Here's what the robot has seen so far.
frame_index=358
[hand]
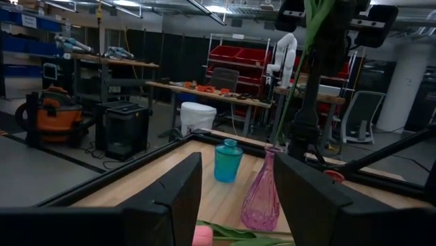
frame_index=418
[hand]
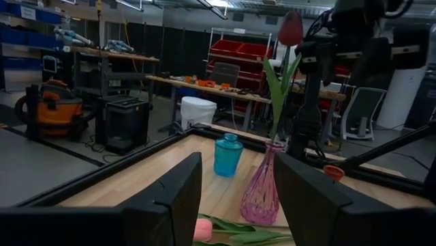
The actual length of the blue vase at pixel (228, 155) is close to 107 millimetres.
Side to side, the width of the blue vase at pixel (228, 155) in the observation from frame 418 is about 62 millimetres.
